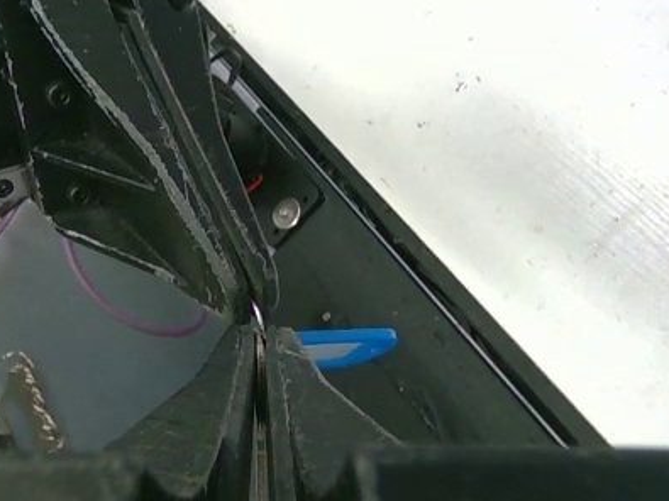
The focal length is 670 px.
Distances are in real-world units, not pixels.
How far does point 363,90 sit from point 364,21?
0.07 metres

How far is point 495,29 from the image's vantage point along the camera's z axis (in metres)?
0.55

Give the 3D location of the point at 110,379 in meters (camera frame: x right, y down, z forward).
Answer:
(-0.241, 0.140, 0.698)

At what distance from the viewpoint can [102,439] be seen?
0.68m

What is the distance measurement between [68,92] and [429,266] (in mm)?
401

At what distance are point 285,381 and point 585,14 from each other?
19.52 inches

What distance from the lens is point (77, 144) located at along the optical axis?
17.9cm

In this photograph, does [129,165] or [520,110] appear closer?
[129,165]

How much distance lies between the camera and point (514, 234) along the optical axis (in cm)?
50.9

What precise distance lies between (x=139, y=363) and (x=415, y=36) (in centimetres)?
42.0

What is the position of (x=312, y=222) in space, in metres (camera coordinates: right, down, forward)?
(-0.021, -0.025, 0.604)

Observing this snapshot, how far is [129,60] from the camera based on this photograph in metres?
0.15

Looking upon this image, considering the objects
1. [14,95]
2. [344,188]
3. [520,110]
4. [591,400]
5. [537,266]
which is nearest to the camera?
[14,95]

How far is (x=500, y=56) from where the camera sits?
21.50 inches

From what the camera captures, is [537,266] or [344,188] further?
[344,188]

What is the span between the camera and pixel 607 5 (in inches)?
20.08

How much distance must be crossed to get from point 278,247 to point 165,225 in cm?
45.2

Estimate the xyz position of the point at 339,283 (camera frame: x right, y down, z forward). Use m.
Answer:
(0.003, 0.028, 0.577)

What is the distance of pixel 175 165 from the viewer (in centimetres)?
14.9

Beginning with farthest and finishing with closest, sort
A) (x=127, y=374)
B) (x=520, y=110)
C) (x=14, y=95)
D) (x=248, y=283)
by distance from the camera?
(x=127, y=374) → (x=520, y=110) → (x=14, y=95) → (x=248, y=283)

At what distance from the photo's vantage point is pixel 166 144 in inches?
5.89

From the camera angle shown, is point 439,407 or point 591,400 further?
point 439,407

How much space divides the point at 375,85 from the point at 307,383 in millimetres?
528
